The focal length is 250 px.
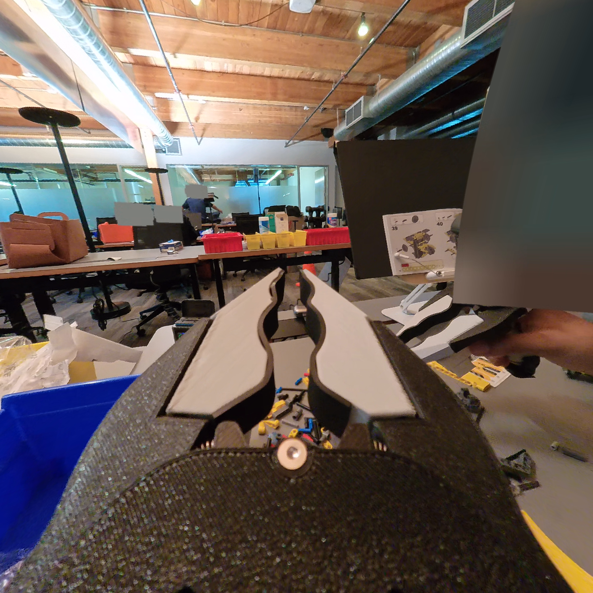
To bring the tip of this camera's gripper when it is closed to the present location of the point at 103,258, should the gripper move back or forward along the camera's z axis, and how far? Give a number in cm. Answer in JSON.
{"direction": "forward", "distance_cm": 161.5}

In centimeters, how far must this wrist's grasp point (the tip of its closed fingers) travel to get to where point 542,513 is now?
31.1

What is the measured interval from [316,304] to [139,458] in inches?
2.86

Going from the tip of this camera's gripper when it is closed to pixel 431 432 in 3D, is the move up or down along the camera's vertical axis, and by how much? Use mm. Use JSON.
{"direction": "down", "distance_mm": 47}

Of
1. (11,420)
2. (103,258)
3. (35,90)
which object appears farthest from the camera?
(35,90)

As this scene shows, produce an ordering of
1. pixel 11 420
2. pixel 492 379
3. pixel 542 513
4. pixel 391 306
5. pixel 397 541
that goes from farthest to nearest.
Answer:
pixel 391 306, pixel 492 379, pixel 11 420, pixel 542 513, pixel 397 541

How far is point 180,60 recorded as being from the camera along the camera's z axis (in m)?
4.037

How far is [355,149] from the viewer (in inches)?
20.10

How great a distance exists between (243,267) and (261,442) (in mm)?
1548

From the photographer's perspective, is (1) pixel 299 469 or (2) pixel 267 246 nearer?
(1) pixel 299 469

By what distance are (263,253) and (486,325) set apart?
154.7 cm

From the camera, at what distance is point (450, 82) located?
4373 millimetres

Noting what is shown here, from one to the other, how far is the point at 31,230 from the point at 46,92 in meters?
4.863

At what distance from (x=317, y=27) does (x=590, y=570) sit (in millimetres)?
5106

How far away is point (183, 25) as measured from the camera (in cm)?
322.6

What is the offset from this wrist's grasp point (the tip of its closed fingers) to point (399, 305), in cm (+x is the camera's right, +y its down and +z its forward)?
(30.0, 4.2, 57.2)

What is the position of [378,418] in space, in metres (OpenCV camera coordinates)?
(0.021, 0.031, 0.063)

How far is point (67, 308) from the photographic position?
309.9cm

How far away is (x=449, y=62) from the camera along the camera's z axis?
2.918 meters

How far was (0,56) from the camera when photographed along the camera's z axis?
3420mm

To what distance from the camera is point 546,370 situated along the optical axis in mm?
417

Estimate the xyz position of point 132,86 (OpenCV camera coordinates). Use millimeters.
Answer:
(-2212, -2827, 3346)

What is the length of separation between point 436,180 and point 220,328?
604 mm

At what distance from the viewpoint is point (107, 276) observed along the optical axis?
5.101 ft

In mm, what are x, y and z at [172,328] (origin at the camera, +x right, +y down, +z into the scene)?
(-257, 67, 516)

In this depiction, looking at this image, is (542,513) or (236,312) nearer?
(236,312)

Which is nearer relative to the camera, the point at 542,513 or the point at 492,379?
the point at 542,513
